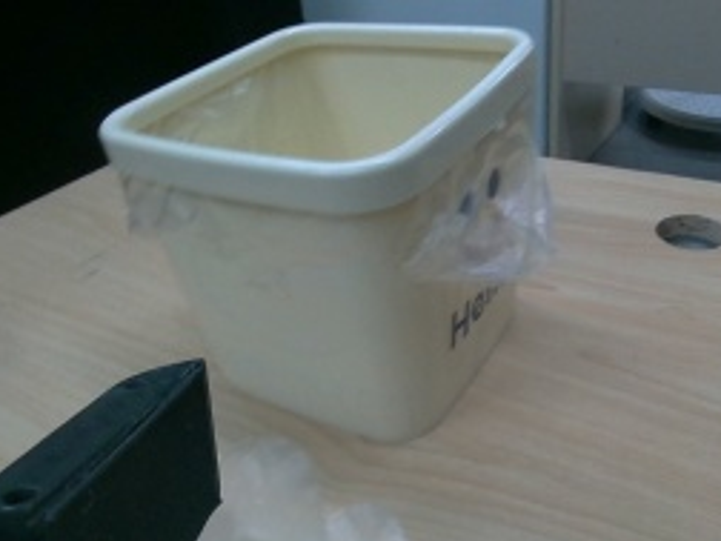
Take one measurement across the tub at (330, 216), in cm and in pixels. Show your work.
Actual size ~ 18.3 cm
Opposite edges: (167, 253), (548, 210)
Size in the image = sqrt((548 - 167)**2 + (253 - 210)**2) = 383 px
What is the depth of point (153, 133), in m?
0.287
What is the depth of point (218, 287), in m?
0.291
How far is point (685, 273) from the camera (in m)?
0.407
